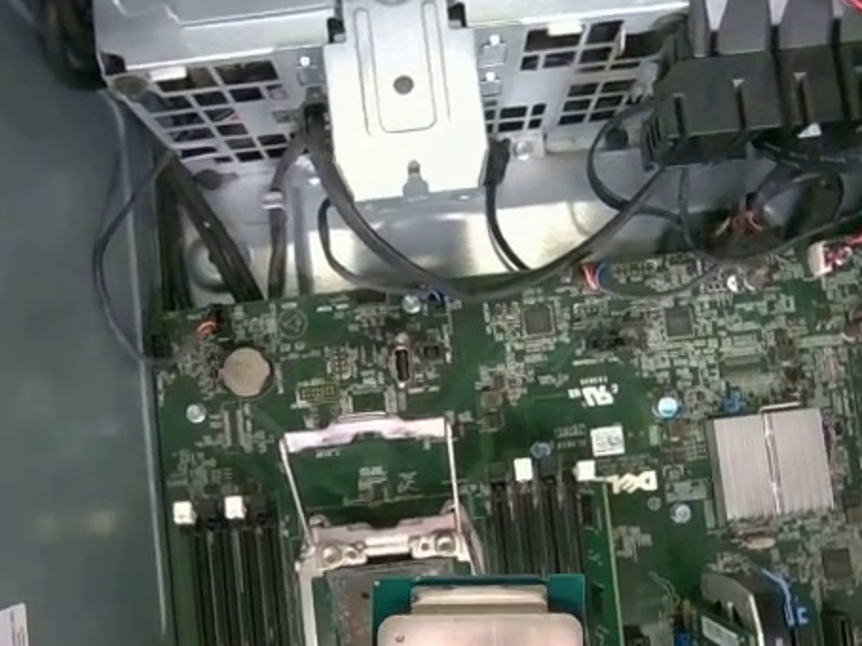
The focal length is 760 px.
(1) More than 23 mm wide: is that true of the silver heatsink at [773, 462]?
Solution: yes
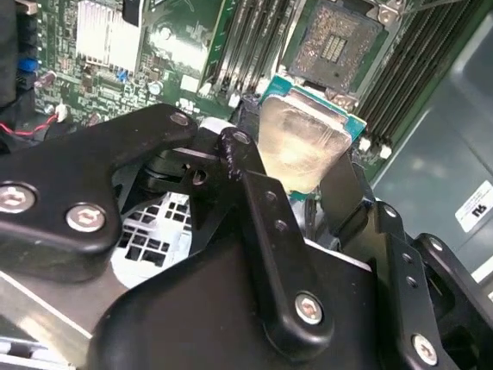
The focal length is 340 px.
(2) More than 91 mm wide: is that true of the finned heatsink at [108, 41]?
Solution: no
